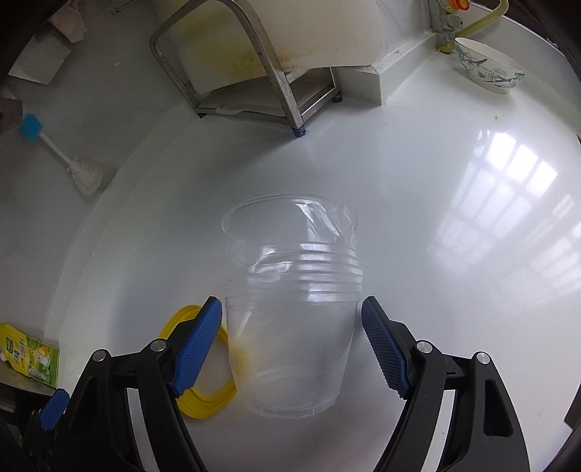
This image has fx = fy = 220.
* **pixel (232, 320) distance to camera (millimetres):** 104
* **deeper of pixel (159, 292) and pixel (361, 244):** pixel (159, 292)
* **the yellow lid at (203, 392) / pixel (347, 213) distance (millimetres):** 165
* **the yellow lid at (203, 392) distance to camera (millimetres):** 127
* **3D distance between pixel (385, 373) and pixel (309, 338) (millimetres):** 37
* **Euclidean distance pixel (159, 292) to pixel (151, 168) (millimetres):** 217
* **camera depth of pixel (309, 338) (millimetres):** 91
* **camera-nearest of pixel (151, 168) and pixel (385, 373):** pixel (385, 373)
